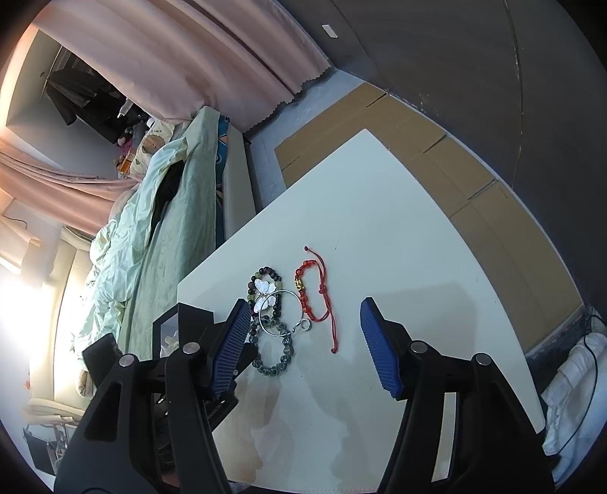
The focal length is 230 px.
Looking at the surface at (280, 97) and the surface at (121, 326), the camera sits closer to the surface at (121, 326).
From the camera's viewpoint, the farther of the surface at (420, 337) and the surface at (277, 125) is the surface at (277, 125).
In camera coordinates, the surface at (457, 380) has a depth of 0.06 m.
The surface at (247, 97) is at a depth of 1.31 m.
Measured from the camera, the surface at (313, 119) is 1.20 m away.
